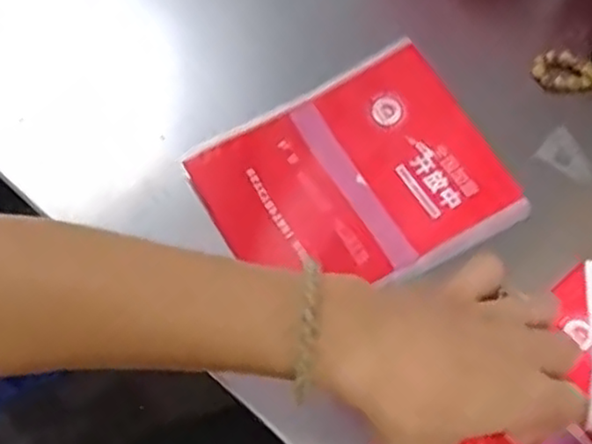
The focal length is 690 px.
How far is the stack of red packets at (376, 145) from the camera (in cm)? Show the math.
Opposite edges: (232, 254), (476, 127)
True size ≈ 15.7 cm
Size in pixels = √((476 − 232)² + (254 − 127)²) = 275 px
Depth = focal length × true size ÷ size in pixels = 690 × 15.7 ÷ 275 = 39.4 cm
